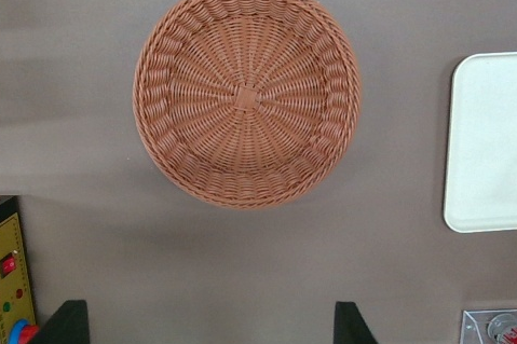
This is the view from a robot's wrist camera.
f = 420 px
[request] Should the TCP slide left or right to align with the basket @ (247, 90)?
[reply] Right, no doubt.
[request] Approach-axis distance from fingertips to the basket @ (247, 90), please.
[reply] 430 mm from the fingertips.
